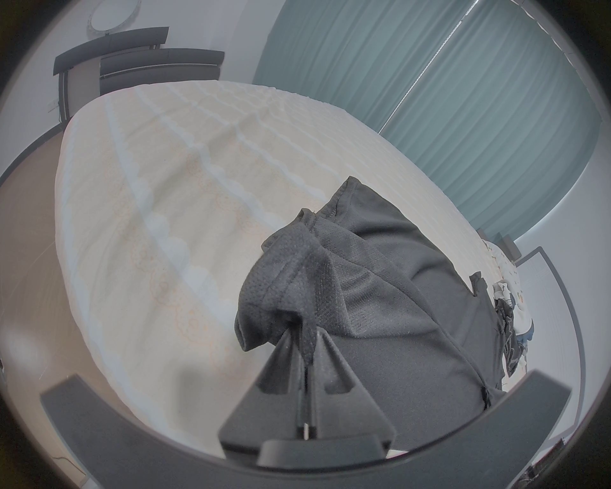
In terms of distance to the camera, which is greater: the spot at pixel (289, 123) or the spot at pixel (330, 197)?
the spot at pixel (289, 123)
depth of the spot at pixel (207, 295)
roughly 9.0 centimeters
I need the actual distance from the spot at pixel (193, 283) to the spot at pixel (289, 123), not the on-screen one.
roughly 36.6 centimeters
